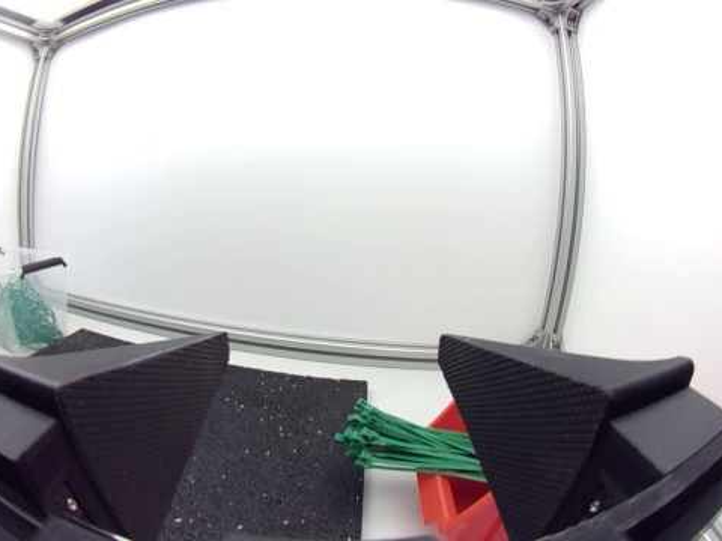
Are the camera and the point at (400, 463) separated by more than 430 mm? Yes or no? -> No.
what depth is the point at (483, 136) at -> Roughly 580 mm.
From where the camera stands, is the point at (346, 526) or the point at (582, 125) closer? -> The point at (346, 526).
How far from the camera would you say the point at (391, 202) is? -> Roughly 612 mm.
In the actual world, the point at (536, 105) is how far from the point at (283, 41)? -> Roughly 517 mm.
